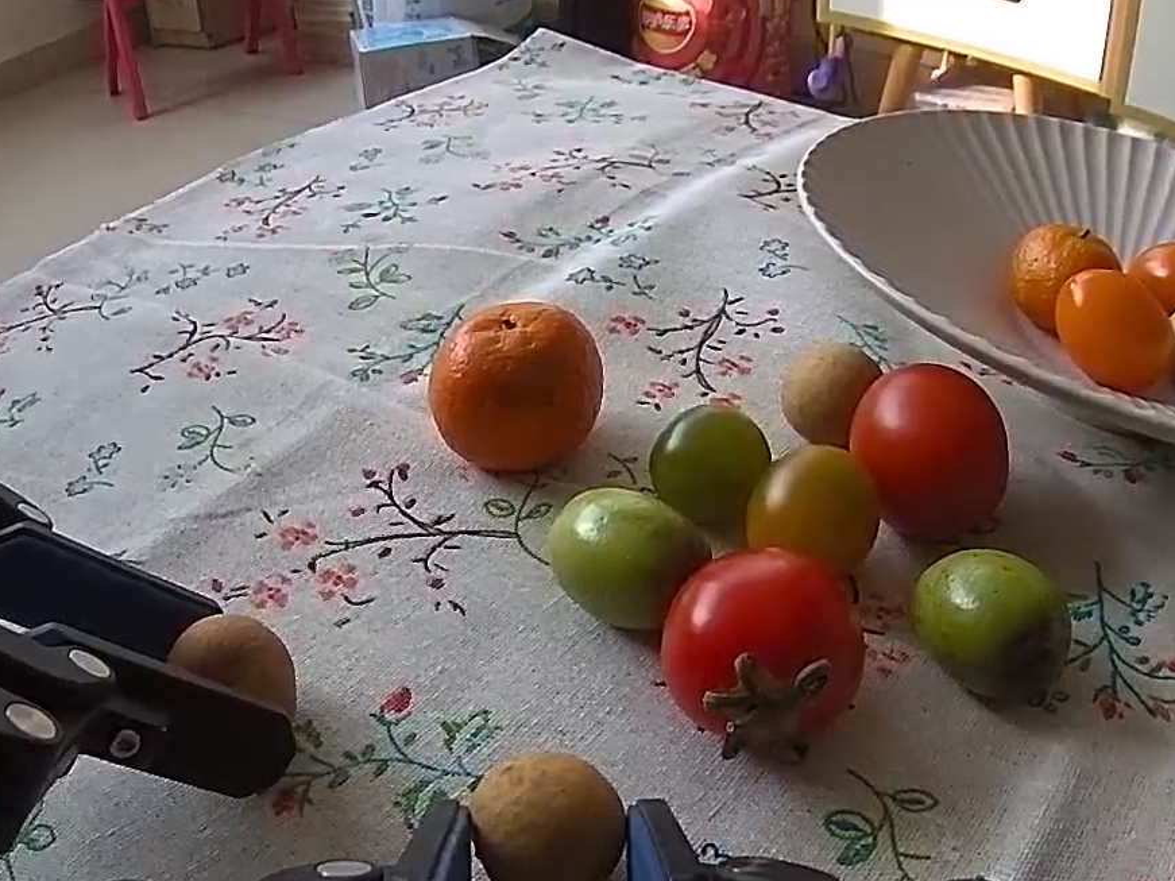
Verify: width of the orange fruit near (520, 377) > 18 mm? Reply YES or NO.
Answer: YES.
